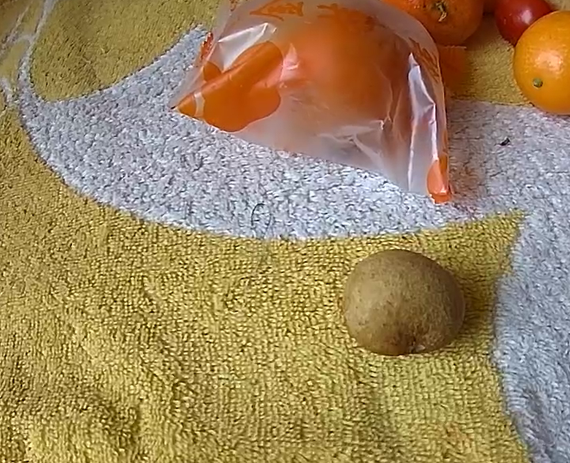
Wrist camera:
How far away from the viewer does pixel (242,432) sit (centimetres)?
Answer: Looks like 11.2 cm.
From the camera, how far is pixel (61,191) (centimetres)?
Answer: 17.6 cm or so.
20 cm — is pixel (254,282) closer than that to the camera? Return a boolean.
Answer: true
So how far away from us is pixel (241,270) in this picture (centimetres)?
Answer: Around 14.1 cm.
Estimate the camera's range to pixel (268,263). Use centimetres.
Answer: Close to 14.0 cm.
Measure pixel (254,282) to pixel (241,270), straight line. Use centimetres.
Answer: Straight line: 0.6 cm.
